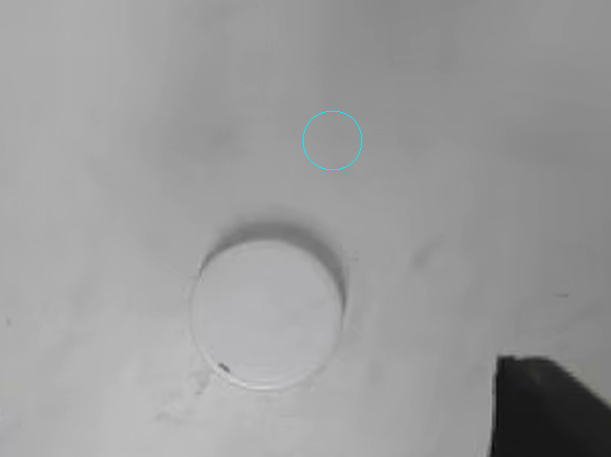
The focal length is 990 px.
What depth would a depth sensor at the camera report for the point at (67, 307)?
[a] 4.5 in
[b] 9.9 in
[b] 9.9 in
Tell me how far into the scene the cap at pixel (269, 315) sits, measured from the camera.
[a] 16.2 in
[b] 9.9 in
[b] 9.9 in
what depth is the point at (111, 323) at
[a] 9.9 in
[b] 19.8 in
[a] 9.9 in
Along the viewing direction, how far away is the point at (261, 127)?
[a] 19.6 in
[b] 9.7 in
[b] 9.7 in
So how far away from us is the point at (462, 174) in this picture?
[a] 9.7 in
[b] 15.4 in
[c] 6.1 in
[a] 9.7 in
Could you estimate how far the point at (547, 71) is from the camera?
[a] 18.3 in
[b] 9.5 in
[b] 9.5 in
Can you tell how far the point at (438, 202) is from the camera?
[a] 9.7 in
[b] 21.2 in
[a] 9.7 in
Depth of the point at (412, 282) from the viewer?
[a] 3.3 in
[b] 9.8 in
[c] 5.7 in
[b] 9.8 in
